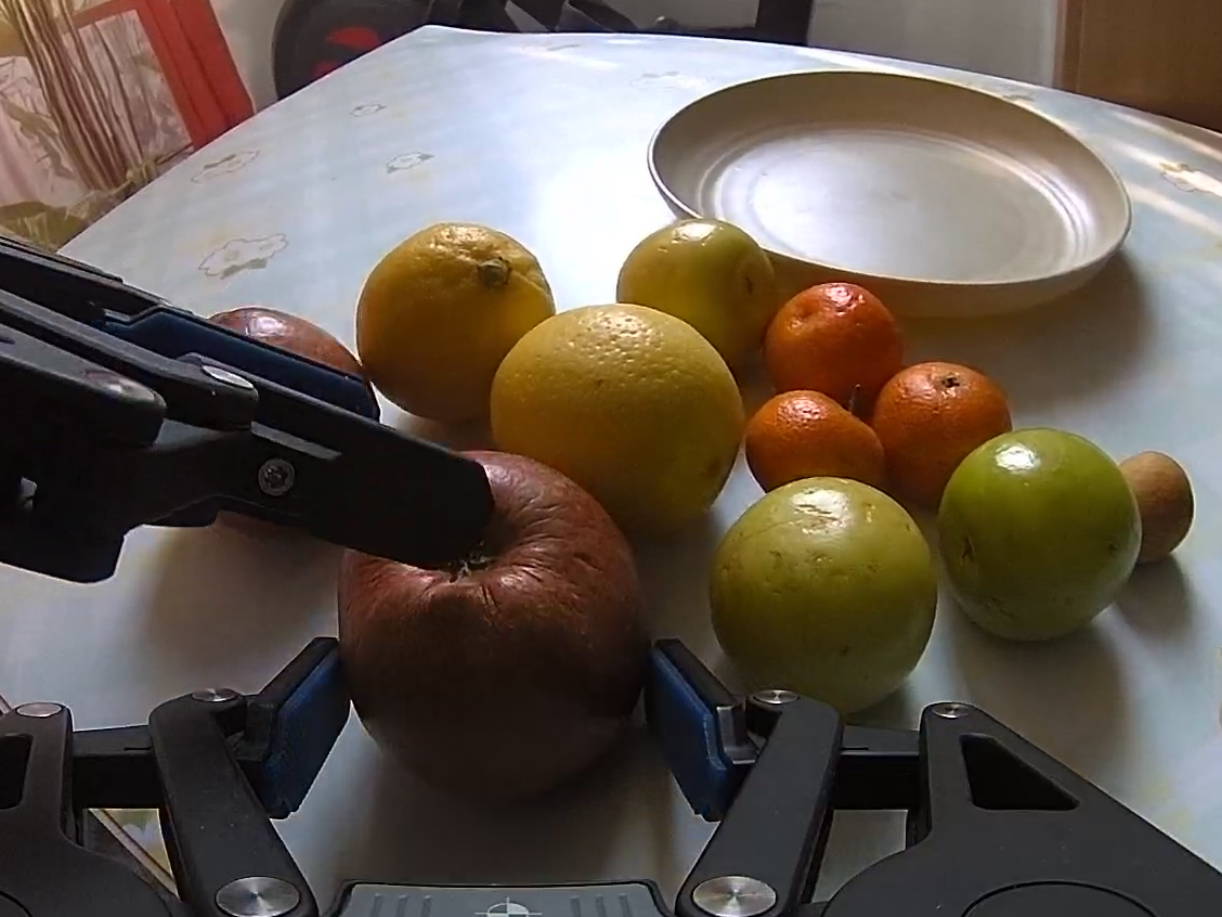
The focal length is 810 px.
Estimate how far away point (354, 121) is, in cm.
47.4
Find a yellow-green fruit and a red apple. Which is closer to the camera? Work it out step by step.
Yellow-green fruit: pixel (700, 272), depth ≈ 21.4 cm
Red apple: pixel (495, 673), depth ≈ 11.6 cm
Comparison: 11.6 < 21.4
Answer: red apple
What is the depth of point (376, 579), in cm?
12.7
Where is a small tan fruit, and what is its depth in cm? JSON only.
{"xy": [1158, 478], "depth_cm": 14.7}
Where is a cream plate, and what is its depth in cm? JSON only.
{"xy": [953, 199], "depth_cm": 28.0}
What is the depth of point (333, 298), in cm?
31.8
